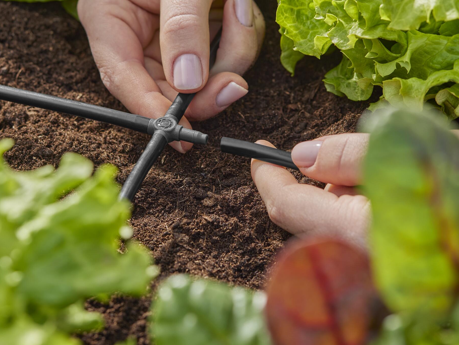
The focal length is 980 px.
With the surface at (434, 311) set to zero depth, the surface at (402, 7) sits at 21.5 cm.
Relative to the camera, the plastic tubing joint at (174, 130) sits at a depth of 69.7 cm.
The image puts the surface at (363, 65) at a depth of 70.9 cm.
The estimated depth of the surface at (63, 1) from the camera is 84.3 cm.
From the surface at (434, 311) to the plastic tubing joint at (174, 130) it is 29.9 cm.
distance from the surface at (402, 7) to the surface at (63, 1) is roughly 31.8 cm
